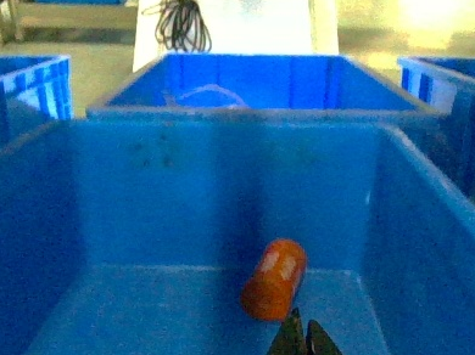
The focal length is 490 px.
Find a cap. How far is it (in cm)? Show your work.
Location: (275, 277)
Edge pixels: (255, 272), (297, 288)
Apparent span = √((297 − 255)² + (288 − 272)²) = 45 px
Physical span ≈ 3.9 cm
Distance from the camera = focal length × physical span ÷ apparent span = 490 × 3.9 ÷ 45 = 42.5 cm
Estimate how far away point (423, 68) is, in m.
0.78
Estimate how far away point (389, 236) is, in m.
0.40
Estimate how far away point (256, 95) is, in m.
0.90
